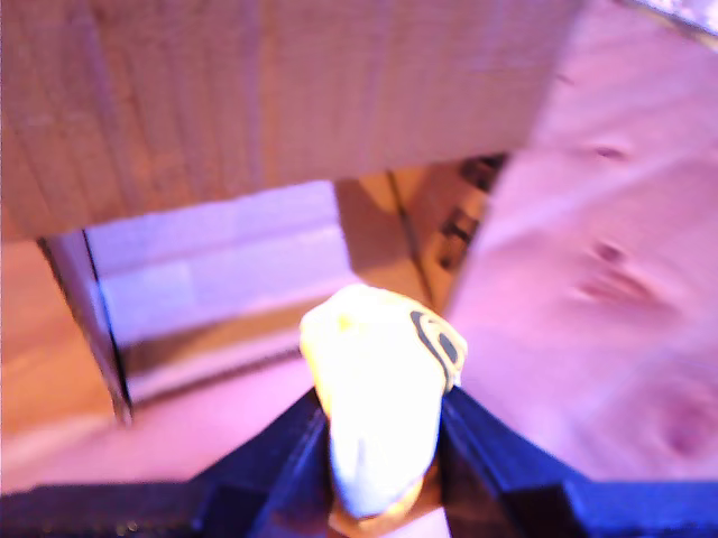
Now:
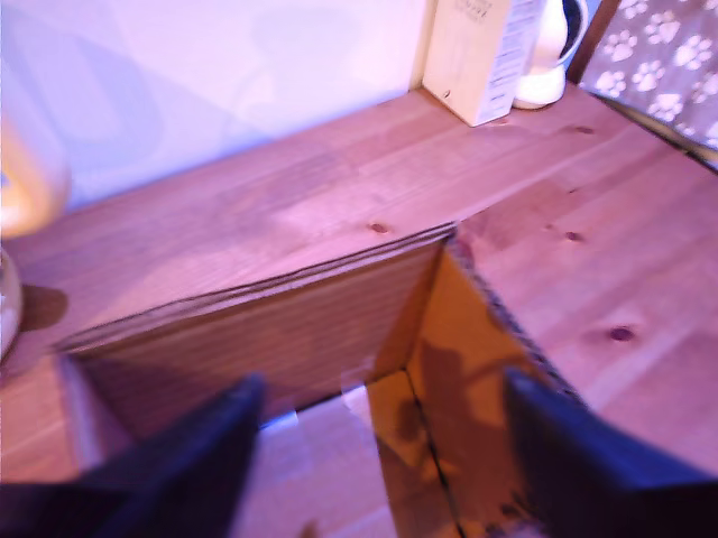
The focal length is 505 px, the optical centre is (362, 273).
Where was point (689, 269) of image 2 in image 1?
out of view
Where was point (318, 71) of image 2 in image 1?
out of view
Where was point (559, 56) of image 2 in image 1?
out of view
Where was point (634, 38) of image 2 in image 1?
out of view
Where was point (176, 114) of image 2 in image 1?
out of view
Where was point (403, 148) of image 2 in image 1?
out of view
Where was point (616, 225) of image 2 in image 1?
[675, 66]
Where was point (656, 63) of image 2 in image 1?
out of view
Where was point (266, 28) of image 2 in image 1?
out of view
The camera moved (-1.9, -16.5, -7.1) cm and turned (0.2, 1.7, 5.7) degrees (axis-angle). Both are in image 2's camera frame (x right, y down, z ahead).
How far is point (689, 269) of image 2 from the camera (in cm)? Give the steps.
In image 1: out of view, so can't triangulate
Depth by eye: about 51.1 cm
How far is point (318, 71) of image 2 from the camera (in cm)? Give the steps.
In image 1: out of view, so can't triangulate
Depth by eye: about 53.1 cm
